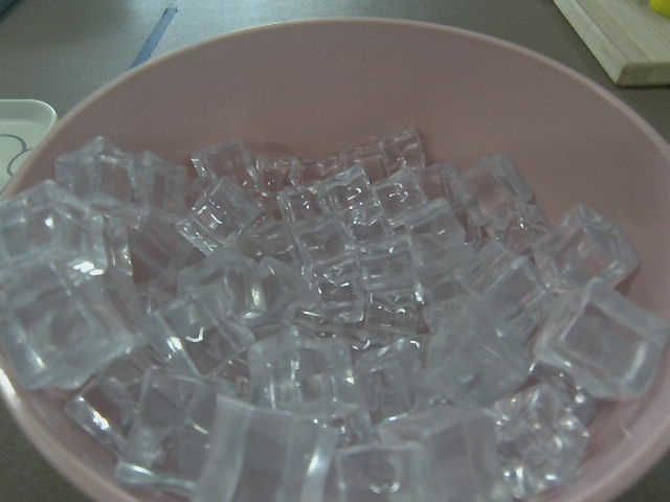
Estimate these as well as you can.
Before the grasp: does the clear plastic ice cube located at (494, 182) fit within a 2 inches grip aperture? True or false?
True
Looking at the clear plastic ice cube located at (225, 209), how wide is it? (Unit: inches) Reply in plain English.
Around 0.8 inches, I'd say.
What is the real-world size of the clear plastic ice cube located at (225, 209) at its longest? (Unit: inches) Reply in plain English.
Best guess, 1.1 inches.
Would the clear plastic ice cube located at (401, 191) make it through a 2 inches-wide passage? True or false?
True
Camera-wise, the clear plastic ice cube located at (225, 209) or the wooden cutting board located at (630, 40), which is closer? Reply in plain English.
The clear plastic ice cube is closer.
